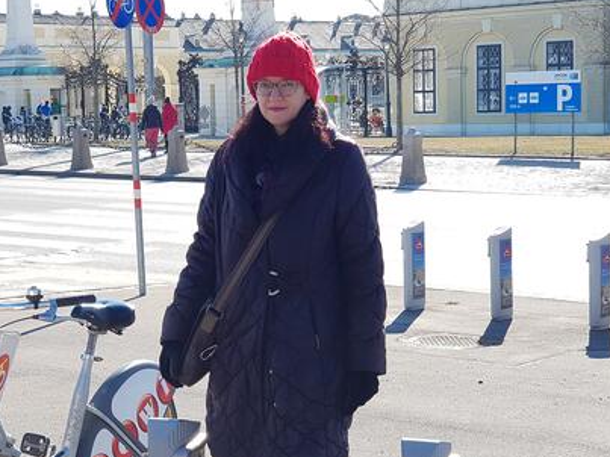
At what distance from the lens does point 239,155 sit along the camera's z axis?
424 centimetres

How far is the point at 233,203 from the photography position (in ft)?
13.8

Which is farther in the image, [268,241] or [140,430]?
[140,430]

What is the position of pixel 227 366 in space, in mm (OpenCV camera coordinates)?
(-228, 408, 4174)

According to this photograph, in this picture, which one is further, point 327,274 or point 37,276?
point 37,276

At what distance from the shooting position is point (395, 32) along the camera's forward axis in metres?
46.1

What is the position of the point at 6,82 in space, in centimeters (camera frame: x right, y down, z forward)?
(-1176, -576, 5559)

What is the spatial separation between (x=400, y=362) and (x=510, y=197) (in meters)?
16.0

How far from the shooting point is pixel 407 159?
28.8 m

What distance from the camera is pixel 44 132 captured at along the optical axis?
48.5 meters

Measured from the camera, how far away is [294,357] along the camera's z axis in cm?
405

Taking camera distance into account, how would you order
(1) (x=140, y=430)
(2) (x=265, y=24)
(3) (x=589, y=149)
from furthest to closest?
(2) (x=265, y=24) > (3) (x=589, y=149) > (1) (x=140, y=430)

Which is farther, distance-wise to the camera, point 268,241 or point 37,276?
point 37,276

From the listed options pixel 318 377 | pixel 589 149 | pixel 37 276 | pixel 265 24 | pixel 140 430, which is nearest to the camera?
pixel 318 377

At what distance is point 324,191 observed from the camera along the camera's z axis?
13.5ft

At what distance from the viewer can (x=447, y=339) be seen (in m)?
10.7

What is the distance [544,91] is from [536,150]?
5.00 feet

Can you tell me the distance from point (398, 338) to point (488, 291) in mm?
2916

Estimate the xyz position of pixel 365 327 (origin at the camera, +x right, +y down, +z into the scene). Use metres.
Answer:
(0.17, 0.29, 4.09)

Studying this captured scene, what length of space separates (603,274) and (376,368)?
733cm

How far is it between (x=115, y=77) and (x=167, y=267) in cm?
4278

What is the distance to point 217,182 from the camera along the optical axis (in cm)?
436

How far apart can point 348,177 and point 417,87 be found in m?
50.6
